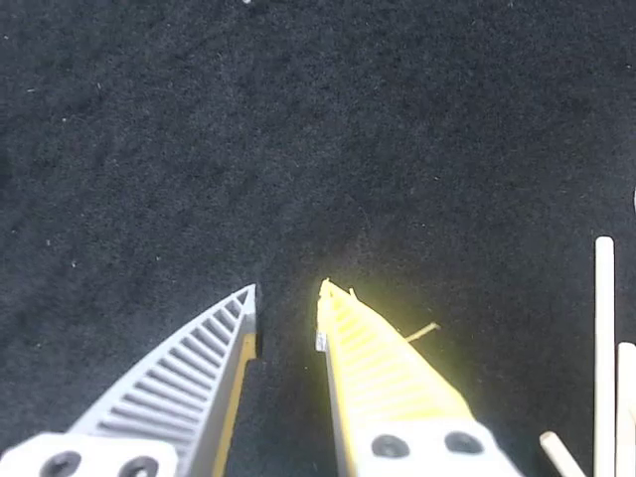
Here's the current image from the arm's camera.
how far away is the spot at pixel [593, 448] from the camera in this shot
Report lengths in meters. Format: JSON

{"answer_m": 0.169}

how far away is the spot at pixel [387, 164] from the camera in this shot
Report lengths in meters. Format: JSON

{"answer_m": 0.192}

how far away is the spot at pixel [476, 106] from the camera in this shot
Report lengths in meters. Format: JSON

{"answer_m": 0.204}

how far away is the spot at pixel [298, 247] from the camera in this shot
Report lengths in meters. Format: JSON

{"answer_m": 0.179}

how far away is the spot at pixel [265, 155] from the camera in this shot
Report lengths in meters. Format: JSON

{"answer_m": 0.188}

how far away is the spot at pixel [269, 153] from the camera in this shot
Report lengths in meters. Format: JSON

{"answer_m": 0.189}

